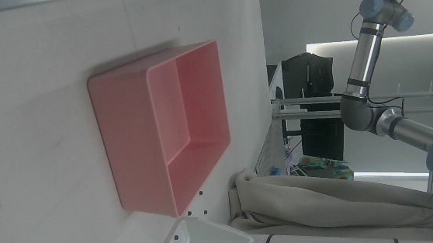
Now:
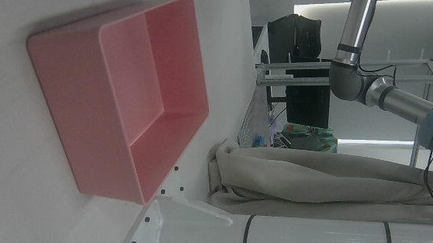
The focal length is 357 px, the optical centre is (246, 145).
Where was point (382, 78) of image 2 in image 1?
[391, 109]
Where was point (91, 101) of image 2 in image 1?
[137, 129]
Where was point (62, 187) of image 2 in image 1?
[109, 203]
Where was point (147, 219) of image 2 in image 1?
[176, 237]
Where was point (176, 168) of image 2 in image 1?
[201, 193]
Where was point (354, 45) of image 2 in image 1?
[362, 79]
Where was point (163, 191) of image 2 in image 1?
[189, 213]
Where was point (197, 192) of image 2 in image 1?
[219, 217]
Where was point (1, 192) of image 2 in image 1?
[65, 203]
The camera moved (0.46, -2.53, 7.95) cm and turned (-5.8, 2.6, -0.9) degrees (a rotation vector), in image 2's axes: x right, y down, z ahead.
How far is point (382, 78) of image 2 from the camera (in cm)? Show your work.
Match in image 1: (391, 109)
Lens distortion: small
With the camera's turn undone = (391, 109) rotated by (5.8, -2.6, 0.9) degrees = (375, 75)
Shift in x = 375 - 382 = -7 px, too small to triangulate
Depth by eye ≈ 129.4 cm
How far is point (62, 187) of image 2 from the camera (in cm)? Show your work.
Match in image 1: (109, 203)
Lens distortion: small
With the camera's turn undone = (109, 203) rotated by (5.8, -2.6, 0.9) degrees = (91, 165)
Shift in x = 91 - 62 = 29 px
Pixels from centre = 91 - 246 = -155 px
Depth = (focal length · move right - pixels from centre · move ahead) / shift = (357 · 0.46 - (-155) · 7.95) / 29 = (164.22 - (-1232.25)) / 29 = 1396.47 / 29 = 48.2 cm
